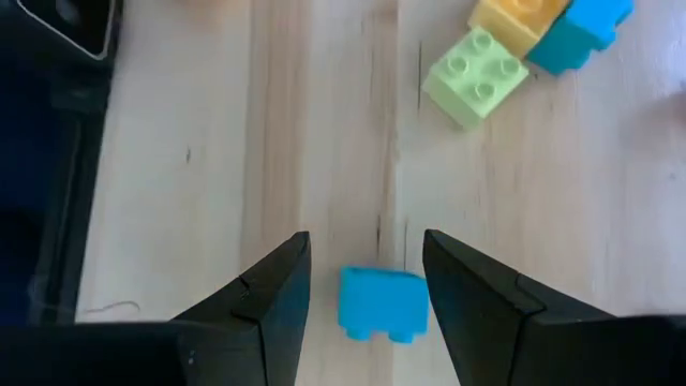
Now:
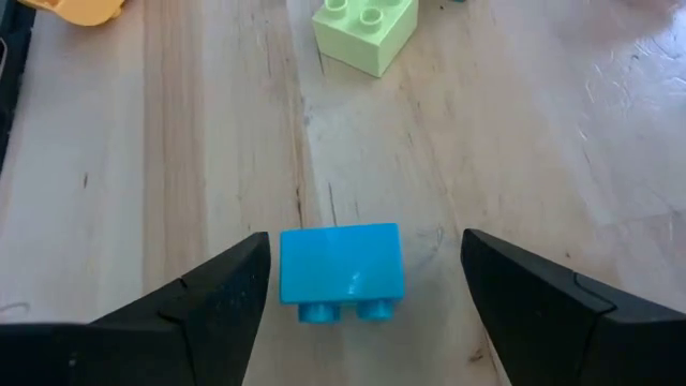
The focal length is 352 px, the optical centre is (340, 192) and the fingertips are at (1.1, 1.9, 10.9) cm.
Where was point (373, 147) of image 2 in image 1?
[448, 197]
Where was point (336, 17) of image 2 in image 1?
[451, 75]
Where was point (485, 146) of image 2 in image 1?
[535, 219]
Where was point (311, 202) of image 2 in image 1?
[388, 231]
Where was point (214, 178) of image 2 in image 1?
[309, 186]
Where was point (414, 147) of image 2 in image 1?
[480, 207]
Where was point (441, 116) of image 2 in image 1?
[508, 184]
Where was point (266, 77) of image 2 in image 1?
[367, 96]
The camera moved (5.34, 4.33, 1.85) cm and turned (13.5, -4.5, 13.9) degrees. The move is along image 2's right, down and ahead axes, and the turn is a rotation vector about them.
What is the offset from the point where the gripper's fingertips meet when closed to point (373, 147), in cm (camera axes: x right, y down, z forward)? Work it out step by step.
In image 1: (448, 197)
Lens distortion: small
Corrected for the turn = (448, 197) rotated by (-13.5, 4.5, -13.9) degrees = (490, 251)
Parallax in x = 490 - 373 = 117 px
Pixels from centre = 490 - 340 = 150 px
Depth = (focal length * move right - pixels from centre * move ahead) / parallax = (352 * 5.34 - 150 * 1.85) / 117 = (1879.68 - 277.5) / 117 = 1602.18 / 117 = 13.7 cm
Right of the camera = (x - centre x) * depth / focal length = (373 - 340) * 13.7 / 352 = 1.3 cm
Down from the camera = (y - centre y) * depth / focal length = (147 - 192) * 13.7 / 352 = -1.8 cm
From the fingertips = (right, down, depth) - fingertips = (1.3, -1.8, 13.7) - (1.1, 1.9, 10.9) = (0.2, -3.7, 2.8) cm
Would the fingertips close on that exact spot? no
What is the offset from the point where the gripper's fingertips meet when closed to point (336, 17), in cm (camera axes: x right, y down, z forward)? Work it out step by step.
In image 1: (451, 75)
Lens distortion: small
Corrected for the turn = (451, 75) rotated by (-13.5, 4.5, -13.9) degrees = (454, 134)
Parallax in x = 454 - 336 = 118 px
Pixels from centre = 454 - 340 = 114 px
Depth = (focal length * move right - pixels from centre * move ahead) / parallax = (352 * 5.34 - 114 * 1.85) / 118 = (1879.68 - 210.9) / 118 = 1668.78 / 118 = 14.1 cm
Right of the camera = (x - centre x) * depth / focal length = (336 - 340) * 14.1 / 352 = -0.2 cm
Down from the camera = (y - centre y) * depth / focal length = (17 - 192) * 14.1 / 352 = -7.0 cm
From the fingertips = (right, down, depth) - fingertips = (-0.2, -7.0, 14.1) - (1.1, 1.9, 10.9) = (-1.3, -8.9, 3.2) cm
Would the fingertips close on that exact spot? no
